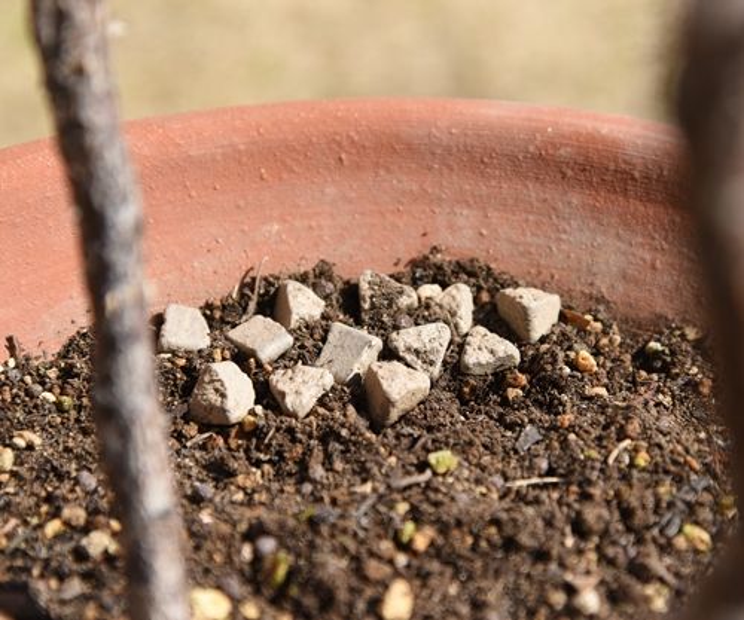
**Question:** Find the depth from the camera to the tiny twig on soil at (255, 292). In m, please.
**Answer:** 0.451

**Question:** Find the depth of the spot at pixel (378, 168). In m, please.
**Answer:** 0.461

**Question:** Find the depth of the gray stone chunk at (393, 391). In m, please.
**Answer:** 0.411

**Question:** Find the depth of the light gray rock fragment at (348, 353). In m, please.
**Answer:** 0.431

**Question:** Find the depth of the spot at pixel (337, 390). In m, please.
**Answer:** 0.426

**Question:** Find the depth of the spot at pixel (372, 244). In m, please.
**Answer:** 0.461

